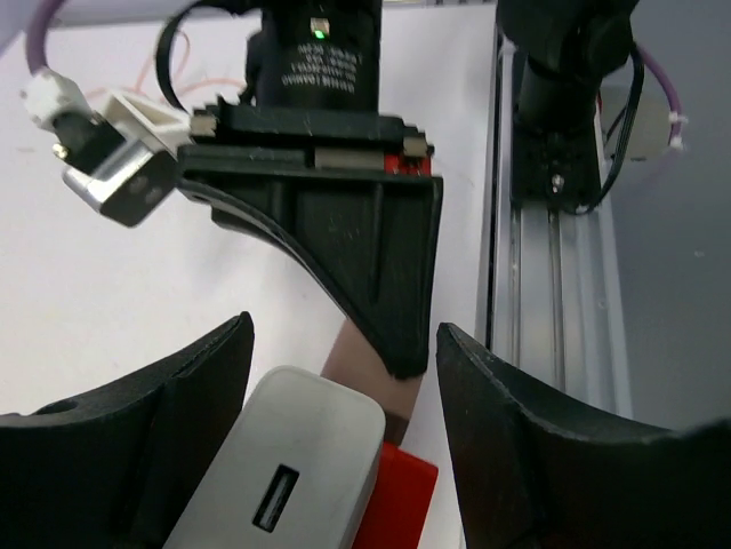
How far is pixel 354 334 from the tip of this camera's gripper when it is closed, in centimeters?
3.9

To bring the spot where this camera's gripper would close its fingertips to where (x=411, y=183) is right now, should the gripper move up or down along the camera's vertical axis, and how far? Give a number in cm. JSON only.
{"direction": "up", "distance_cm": 5.3}

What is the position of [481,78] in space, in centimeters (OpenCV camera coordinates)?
(12.2, -20.6, 46.0)

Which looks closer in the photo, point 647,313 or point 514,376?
point 514,376

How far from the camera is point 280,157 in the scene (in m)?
0.166

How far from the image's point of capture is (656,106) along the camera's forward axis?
39.4 cm

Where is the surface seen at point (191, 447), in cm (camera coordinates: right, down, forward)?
(-3.7, 3.7, 9.6)

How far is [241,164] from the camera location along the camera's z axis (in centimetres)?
16.3

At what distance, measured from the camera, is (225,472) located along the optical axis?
9.3 centimetres

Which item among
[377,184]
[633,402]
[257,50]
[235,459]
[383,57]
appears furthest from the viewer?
[383,57]

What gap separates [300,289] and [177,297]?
110 mm

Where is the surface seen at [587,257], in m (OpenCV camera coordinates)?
(0.171, -0.015, 0.340)

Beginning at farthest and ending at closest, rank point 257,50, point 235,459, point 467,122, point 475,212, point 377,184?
point 467,122
point 475,212
point 257,50
point 377,184
point 235,459

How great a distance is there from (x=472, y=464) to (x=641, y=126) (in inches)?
15.72

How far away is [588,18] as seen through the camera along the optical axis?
10.91 inches

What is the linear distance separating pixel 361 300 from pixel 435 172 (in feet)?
0.866

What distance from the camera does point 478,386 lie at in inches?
3.84

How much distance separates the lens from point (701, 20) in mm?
447

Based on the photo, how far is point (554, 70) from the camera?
1.008ft

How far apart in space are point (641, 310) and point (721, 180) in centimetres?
14.2

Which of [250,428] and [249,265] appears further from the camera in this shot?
[249,265]

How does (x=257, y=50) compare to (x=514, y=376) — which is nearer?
(x=514, y=376)

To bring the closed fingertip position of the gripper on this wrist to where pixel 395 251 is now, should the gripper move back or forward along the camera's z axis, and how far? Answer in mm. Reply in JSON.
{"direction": "forward", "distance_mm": 28}

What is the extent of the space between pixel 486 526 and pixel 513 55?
1.602ft

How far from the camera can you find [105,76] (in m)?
0.572

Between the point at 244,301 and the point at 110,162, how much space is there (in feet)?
0.646

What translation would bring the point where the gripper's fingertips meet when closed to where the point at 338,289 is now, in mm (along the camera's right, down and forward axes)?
(-4, -13, 25)
